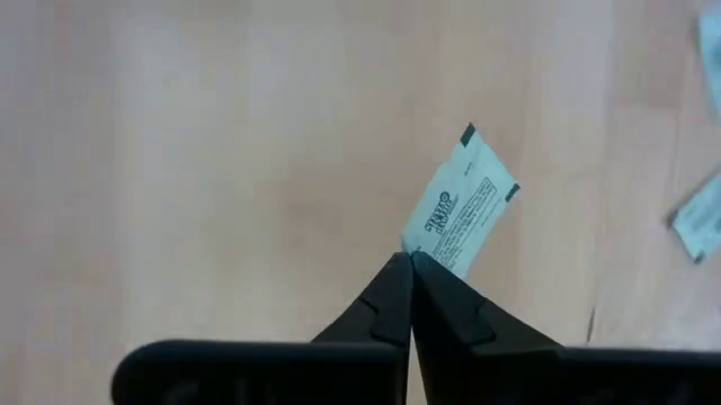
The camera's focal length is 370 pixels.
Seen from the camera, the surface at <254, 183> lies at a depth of 6.6 in.
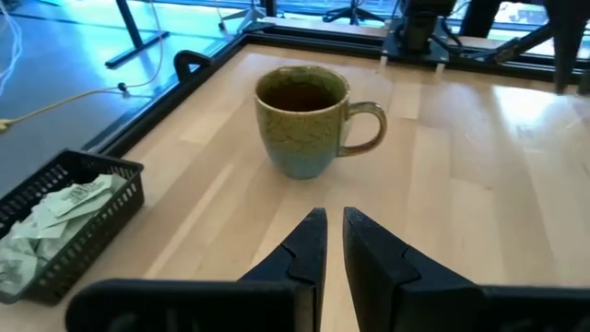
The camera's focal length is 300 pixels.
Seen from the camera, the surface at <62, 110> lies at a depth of 81.1 in.
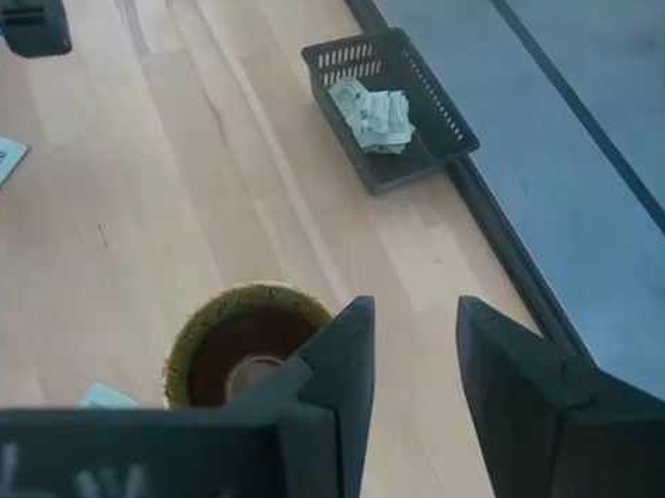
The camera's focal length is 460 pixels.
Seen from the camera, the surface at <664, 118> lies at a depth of 71.1 in.
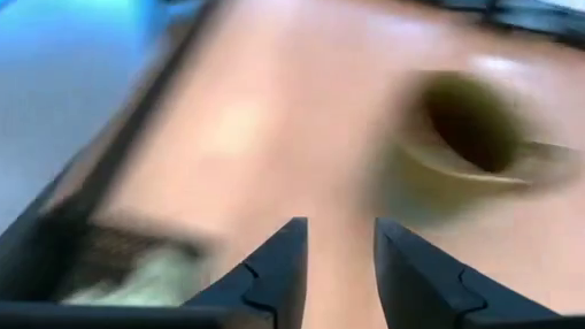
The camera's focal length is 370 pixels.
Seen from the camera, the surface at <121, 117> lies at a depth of 12.6 in.
